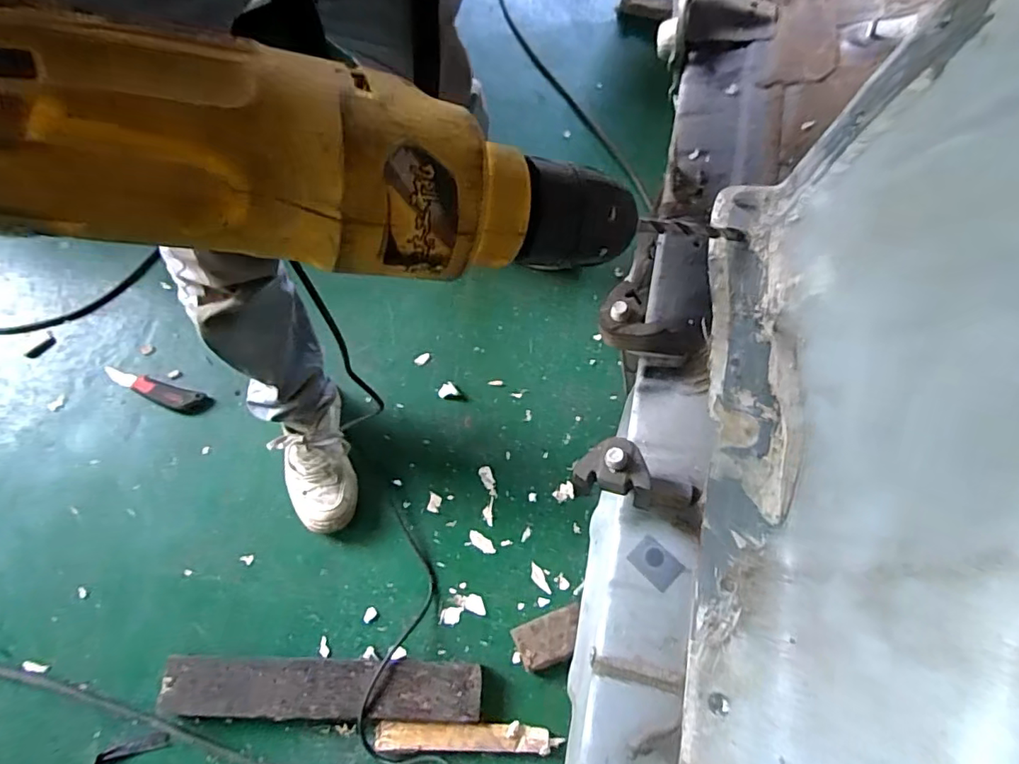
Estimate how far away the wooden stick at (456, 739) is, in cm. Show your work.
Endpoints: (373, 735), (562, 739)
True size ≈ 27.0 cm
Size in pixels = √((562 - 373)² + (739 - 735)²) = 189 px
Focal length ≈ 550 px
Depth = focal length · true size / size in pixels = 550 · 27.0 / 189 = 78.6 cm
